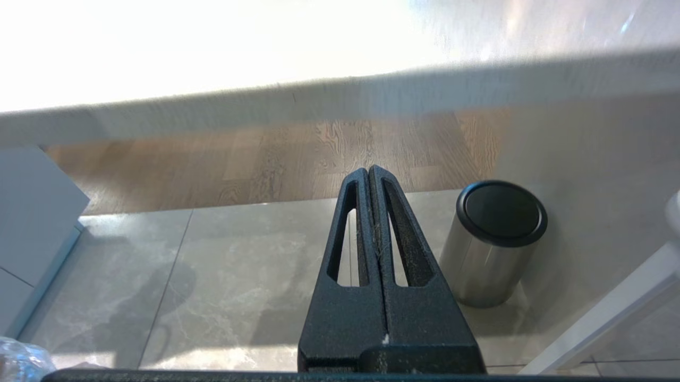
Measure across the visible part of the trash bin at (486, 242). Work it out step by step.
Real size: about 20.0 cm
Edge pixels: (452, 224), (526, 263)
Apparent size = sqrt((526 - 452)^2 + (263 - 224)^2) = 84 px
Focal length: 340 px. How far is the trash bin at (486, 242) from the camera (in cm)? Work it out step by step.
Depth = focal length * real size / apparent size = 340 * 20.0 / 84 = 81.0 cm
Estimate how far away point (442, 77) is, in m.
0.257
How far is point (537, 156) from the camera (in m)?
0.854
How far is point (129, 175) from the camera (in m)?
1.443
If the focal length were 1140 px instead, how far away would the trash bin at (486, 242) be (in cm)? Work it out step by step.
Depth = focal length * real size / apparent size = 1140 * 20.0 / 84 = 271.4 cm
